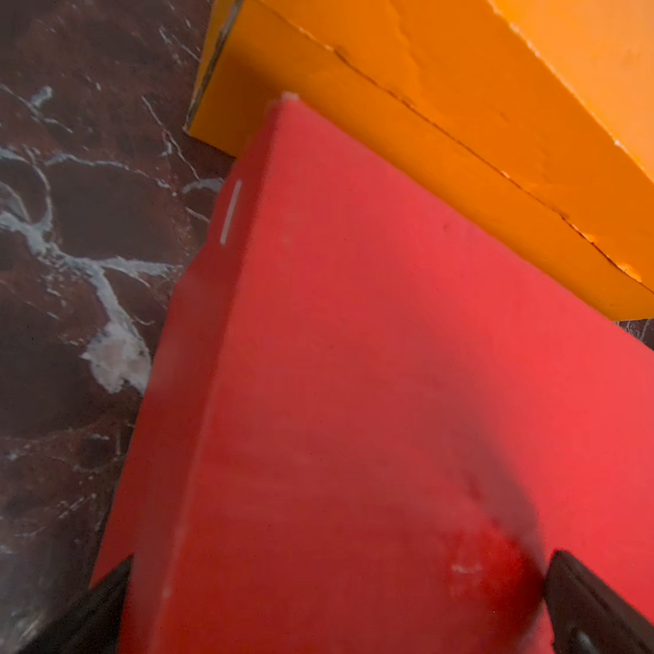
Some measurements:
1. The gripper should point straight at the orange shoebox. How far must it move in each in-plane direction in millimeters?
The offset is 74 mm to the right and 93 mm up.
2. find the forward offset of the orange shoebox from the fingertips along the approach axis
Answer in millimeters.
About 78 mm, forward only.
